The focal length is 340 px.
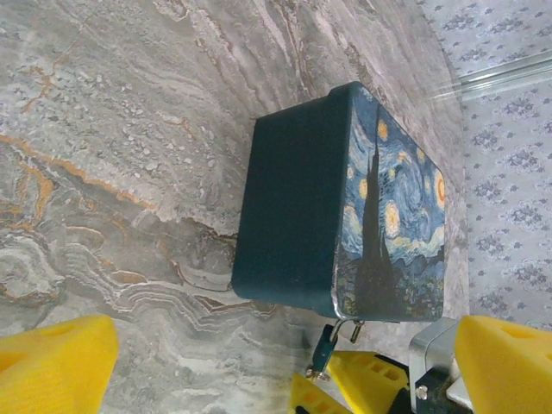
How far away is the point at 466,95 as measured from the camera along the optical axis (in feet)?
2.349

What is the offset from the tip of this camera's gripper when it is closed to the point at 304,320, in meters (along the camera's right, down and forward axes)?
(0.022, 0.052, 0.165)

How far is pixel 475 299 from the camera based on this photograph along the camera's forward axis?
0.646m

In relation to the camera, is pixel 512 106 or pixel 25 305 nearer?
pixel 25 305

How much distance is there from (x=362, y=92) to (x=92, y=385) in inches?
6.78

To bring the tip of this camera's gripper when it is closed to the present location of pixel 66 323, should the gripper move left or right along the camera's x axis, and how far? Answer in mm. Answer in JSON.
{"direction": "left", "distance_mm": 55}

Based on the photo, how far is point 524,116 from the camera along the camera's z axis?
654 mm

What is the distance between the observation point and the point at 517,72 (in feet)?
2.144

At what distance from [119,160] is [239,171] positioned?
3.03 inches

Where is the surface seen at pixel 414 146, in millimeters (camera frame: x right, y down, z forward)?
(97, -42, 234)

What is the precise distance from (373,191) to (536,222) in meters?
0.606

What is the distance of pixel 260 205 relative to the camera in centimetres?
20.1

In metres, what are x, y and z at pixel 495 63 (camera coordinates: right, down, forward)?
(0.427, -0.277, 0.646)

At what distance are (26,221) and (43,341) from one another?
74 mm

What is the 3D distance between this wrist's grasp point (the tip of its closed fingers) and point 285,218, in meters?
0.093

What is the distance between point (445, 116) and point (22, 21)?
62.5 centimetres

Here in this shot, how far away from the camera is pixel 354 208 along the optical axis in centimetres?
16.4

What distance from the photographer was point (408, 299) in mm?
209

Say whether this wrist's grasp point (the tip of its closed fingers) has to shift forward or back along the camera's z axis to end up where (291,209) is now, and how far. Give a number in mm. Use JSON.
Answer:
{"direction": "forward", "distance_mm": 87}

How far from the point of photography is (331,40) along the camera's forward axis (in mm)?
318

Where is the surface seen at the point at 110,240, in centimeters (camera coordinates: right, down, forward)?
(-7.5, 1.5, 15.4)

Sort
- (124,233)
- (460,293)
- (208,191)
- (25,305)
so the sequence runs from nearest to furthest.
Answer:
1. (25,305)
2. (124,233)
3. (208,191)
4. (460,293)

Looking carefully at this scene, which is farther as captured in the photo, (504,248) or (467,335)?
(504,248)

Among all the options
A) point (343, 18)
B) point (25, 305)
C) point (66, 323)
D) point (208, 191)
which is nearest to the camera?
point (66, 323)

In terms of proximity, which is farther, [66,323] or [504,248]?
[504,248]

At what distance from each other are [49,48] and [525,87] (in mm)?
808

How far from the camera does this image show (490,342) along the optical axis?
3.06 inches
